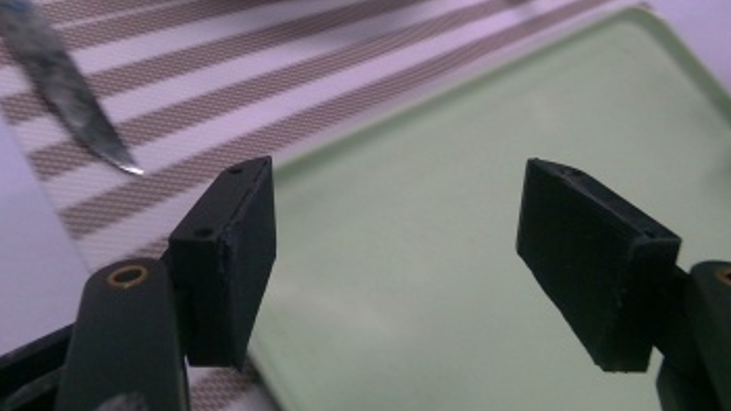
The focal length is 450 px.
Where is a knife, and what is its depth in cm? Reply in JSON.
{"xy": [34, 40], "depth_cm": 16.5}
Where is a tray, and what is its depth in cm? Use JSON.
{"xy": [416, 341], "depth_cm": 16.9}
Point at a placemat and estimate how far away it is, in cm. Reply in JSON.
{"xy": [235, 52], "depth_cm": 19.8}
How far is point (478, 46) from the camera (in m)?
0.27
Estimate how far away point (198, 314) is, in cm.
7.2
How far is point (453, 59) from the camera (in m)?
0.25
